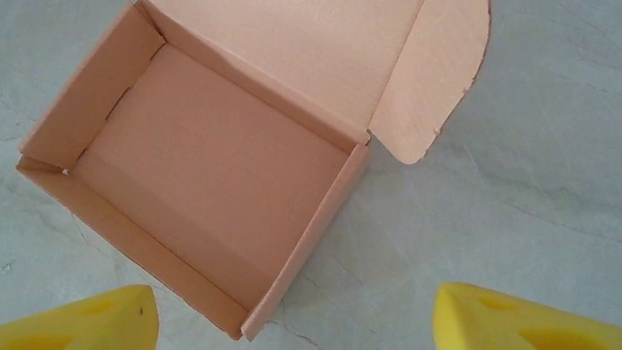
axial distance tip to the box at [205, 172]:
143 millimeters.
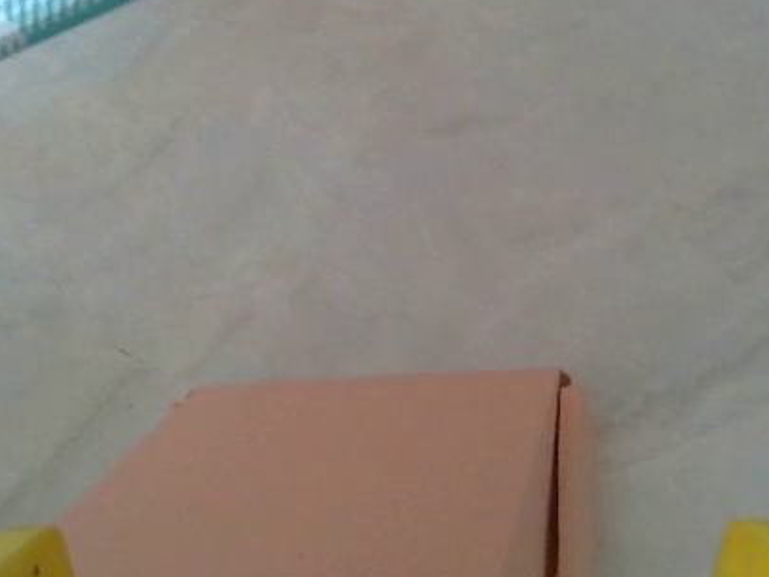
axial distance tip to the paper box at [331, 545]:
73 millimeters.
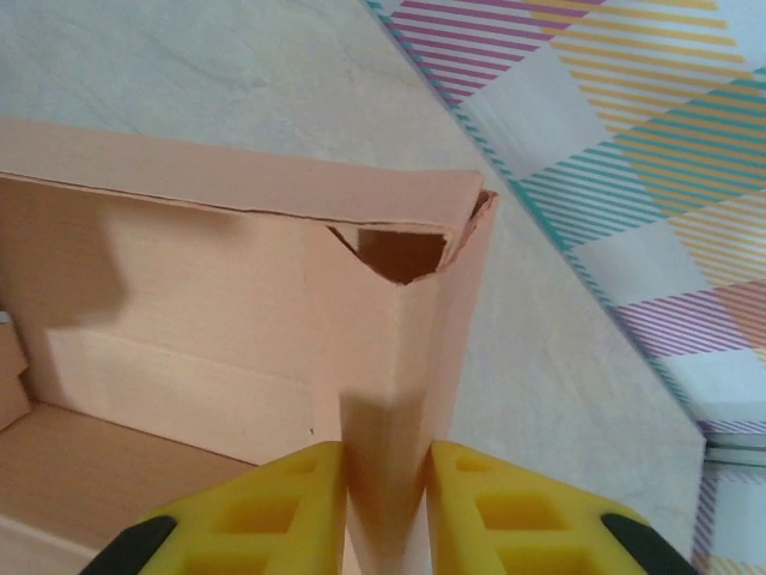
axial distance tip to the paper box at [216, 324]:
52 millimeters.
